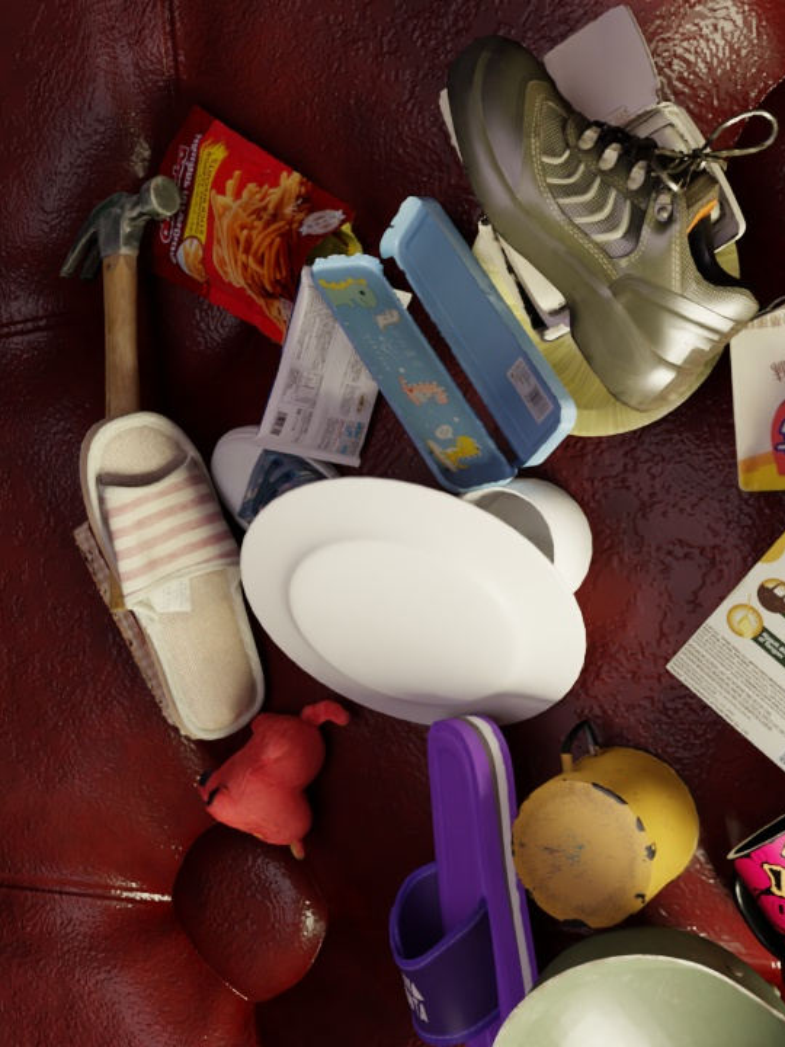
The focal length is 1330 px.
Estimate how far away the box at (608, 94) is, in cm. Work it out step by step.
Edges: (606, 10), (736, 277)
Physical size ≈ 18.5 cm
Size in pixels = √((736 - 606)² + (277 - 10)²) = 297 px
Depth = focal length · physical size / size in pixels = 1330 · 18.5 / 297 = 82.8 cm
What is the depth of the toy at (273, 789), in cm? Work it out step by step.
Edges: (324, 700), (275, 846)
Physical size ≈ 11.9 cm
Size in pixels = √((324 - 275)² + (846 - 700)²) = 154 px
Depth = focal length · physical size / size in pixels = 1330 · 11.9 / 154 = 102.8 cm
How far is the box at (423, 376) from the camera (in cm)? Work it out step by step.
Edges: (387, 229), (540, 464)
Physical size ≈ 18.5 cm
Size in pixels = √((540 - 387)² + (464 - 229)²) = 280 px
Depth = focal length · physical size / size in pixels = 1330 · 18.5 / 280 = 87.9 cm
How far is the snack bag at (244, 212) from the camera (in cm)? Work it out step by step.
Edges: (177, 132), (360, 252)
Physical size ≈ 16.8 cm
Size in pixels = √((360 - 177)² + (252 - 132)²) = 219 px
Depth = focal length · physical size / size in pixels = 1330 · 16.8 / 219 = 102.0 cm
